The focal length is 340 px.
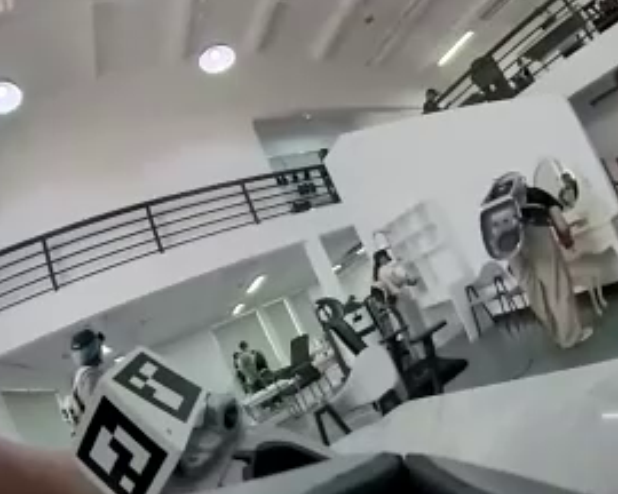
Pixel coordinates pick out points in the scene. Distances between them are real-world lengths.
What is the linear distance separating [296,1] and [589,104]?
18.164 ft

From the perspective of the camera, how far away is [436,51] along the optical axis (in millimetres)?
8354

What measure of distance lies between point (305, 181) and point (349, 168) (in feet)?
4.226

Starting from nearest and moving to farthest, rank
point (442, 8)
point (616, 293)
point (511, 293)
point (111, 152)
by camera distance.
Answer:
1. point (616, 293)
2. point (511, 293)
3. point (111, 152)
4. point (442, 8)

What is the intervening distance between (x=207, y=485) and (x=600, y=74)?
214.91 inches

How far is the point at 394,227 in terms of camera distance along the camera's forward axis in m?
5.131

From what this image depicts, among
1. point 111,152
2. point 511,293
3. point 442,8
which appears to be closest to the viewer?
point 511,293

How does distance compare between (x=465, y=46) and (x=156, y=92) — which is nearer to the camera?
(x=156, y=92)

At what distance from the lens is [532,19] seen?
4.068m

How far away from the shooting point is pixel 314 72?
297.92 inches

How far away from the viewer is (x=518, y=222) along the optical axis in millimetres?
2273

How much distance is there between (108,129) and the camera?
5725 millimetres

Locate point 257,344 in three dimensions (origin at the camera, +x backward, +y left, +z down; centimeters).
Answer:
(-817.5, 127.5, 228.4)

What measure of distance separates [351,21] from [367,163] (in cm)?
381.3

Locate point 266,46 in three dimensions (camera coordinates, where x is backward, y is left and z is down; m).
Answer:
(-6.987, 1.026, -4.182)

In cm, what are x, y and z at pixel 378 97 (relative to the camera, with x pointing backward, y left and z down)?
(-801.2, -156.0, -367.3)

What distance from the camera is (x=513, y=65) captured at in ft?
15.624

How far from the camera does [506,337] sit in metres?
3.278

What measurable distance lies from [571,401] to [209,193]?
236.43 inches

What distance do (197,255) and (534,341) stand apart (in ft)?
15.512

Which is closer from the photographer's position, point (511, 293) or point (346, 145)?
point (511, 293)

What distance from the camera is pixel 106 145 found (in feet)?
18.523

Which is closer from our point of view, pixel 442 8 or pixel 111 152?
pixel 111 152
